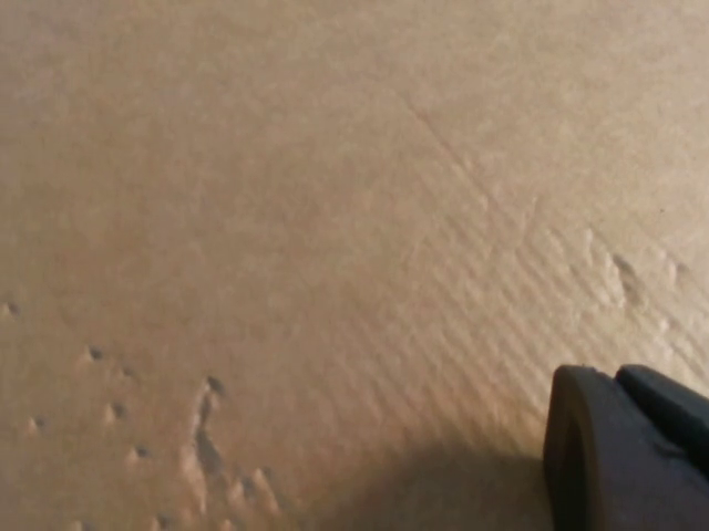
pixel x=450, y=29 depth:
17.3 cm
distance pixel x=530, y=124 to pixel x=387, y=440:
8.6 cm
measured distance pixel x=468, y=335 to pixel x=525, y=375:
1.3 cm
